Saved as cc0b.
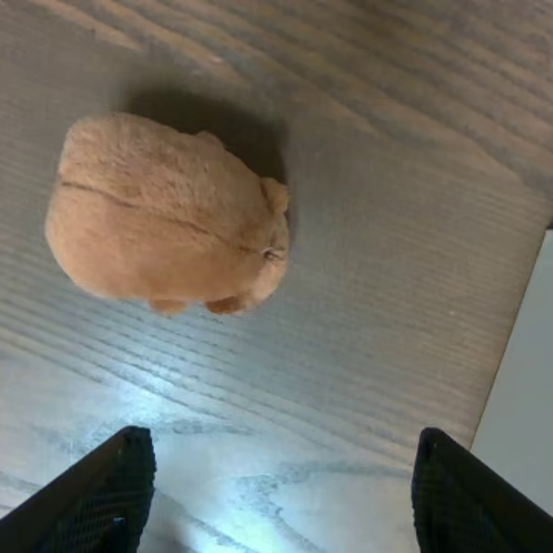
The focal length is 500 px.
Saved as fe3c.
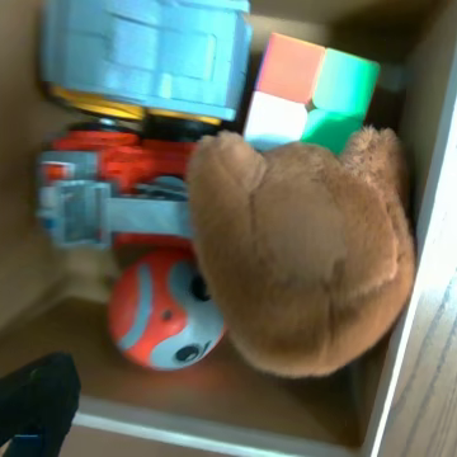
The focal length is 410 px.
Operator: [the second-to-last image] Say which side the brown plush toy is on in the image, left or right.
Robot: left
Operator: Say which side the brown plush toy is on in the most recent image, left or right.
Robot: right
